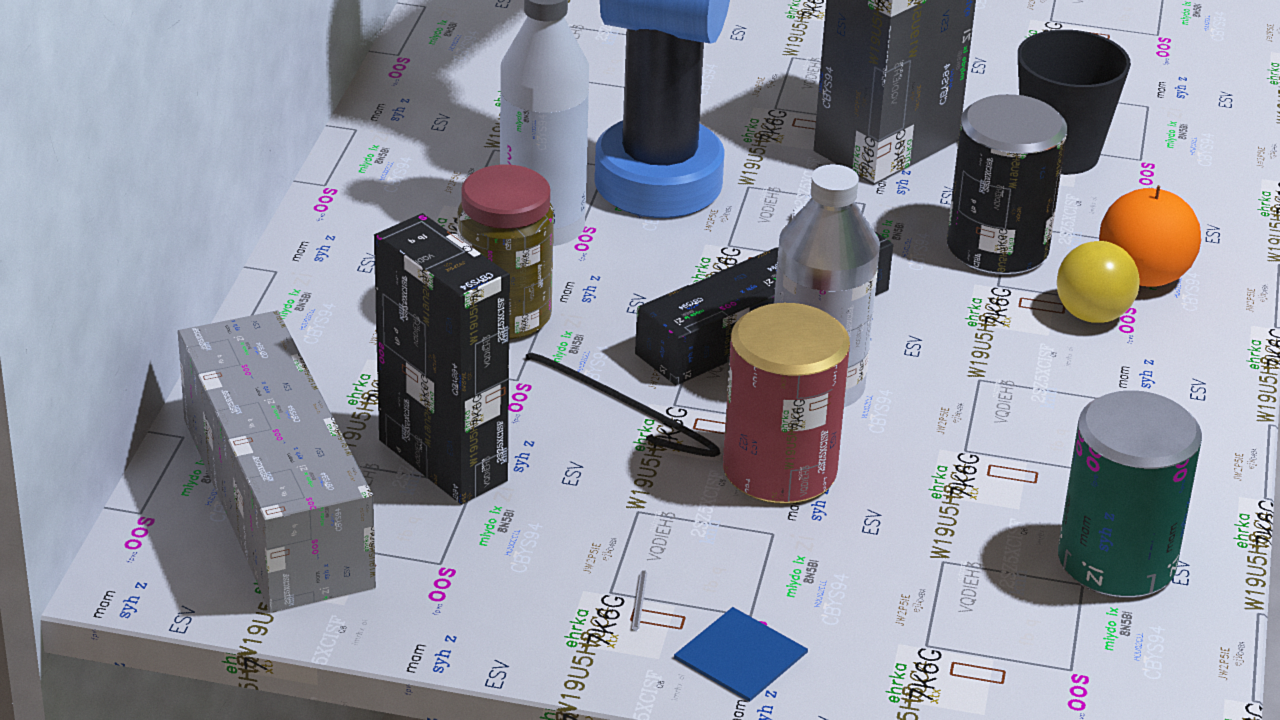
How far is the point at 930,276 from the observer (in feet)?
6.633

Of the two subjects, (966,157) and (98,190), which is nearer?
(98,190)

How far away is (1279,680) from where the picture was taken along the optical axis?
9.009 ft

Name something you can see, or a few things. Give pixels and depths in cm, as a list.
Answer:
- ball [1097,281]: 194.6 cm
- can [785,402]: 175.9 cm

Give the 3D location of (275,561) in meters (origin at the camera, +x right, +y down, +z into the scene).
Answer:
(-0.216, 0.119, 1.690)

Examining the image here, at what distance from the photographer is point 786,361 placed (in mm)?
1749

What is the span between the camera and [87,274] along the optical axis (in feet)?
5.550

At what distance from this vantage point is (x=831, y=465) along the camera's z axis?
5.935 feet

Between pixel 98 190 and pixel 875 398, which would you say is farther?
pixel 875 398

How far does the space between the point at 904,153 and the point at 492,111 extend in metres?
0.317

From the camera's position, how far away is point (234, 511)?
1.755m

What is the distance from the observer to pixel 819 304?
1840 mm

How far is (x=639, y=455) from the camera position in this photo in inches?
72.70

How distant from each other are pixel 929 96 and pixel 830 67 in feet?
0.256

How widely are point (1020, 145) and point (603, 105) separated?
14.74 inches

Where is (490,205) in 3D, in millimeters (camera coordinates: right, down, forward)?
(-99, -102, 1882)

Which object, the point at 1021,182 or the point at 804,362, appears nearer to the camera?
the point at 804,362

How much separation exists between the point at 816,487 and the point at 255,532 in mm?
358
